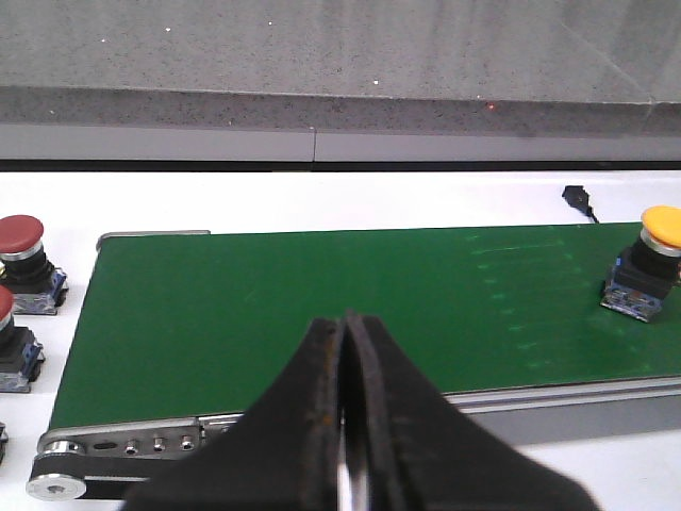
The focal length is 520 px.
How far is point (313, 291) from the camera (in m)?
0.361
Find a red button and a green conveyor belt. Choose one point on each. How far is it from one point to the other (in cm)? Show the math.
Red button: pixel (22, 231), depth ≈ 37.1 cm
Green conveyor belt: pixel (193, 322), depth ≈ 33.2 cm
Difference across the image ≈ 14.2 cm
Depth difference = 37.1 − 33.2 = 3.9 cm
Straight-line distance = √(difference across the image² + depth difference²) = √(14.2² + 3.9²) = 14.7 cm
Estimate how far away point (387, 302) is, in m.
0.359
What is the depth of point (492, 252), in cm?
40.6
